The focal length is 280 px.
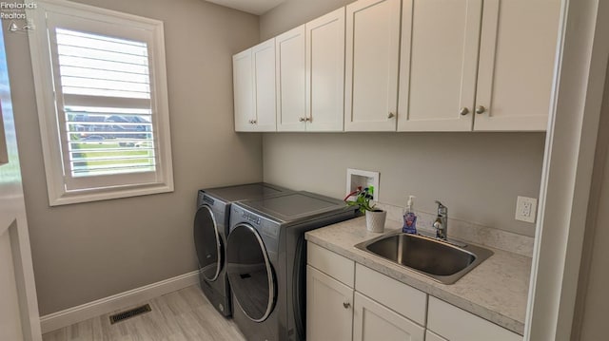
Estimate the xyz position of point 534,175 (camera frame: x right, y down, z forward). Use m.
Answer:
(1.03, 0.02, 1.27)

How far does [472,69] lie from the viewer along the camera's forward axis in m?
1.14

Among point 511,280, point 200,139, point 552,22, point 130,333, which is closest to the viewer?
point 552,22

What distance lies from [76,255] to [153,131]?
109 cm

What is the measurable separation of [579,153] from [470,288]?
2.75 ft

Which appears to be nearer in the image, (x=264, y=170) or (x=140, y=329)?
(x=140, y=329)

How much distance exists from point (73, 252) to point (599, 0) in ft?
9.37

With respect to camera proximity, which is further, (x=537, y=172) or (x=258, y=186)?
(x=258, y=186)

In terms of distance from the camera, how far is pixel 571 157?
1.30 feet

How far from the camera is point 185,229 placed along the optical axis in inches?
103

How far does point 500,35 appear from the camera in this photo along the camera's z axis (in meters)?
1.06

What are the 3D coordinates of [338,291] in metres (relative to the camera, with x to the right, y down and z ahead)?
(0.17, 0.62, 1.44)

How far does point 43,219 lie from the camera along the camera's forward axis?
199cm

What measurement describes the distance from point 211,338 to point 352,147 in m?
1.69

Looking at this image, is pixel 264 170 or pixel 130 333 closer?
pixel 130 333

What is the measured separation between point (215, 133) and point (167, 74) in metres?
0.63

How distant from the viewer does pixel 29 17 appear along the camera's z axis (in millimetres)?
1824

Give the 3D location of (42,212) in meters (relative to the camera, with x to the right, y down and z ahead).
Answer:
(-1.83, 0.29, 1.98)

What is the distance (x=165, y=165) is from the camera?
2.43 metres

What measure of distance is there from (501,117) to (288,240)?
1.13m

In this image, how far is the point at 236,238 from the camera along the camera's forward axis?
6.30ft

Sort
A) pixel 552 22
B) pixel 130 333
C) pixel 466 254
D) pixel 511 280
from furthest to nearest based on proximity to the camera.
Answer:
pixel 130 333 > pixel 466 254 > pixel 511 280 > pixel 552 22

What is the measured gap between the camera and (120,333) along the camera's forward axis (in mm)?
2049
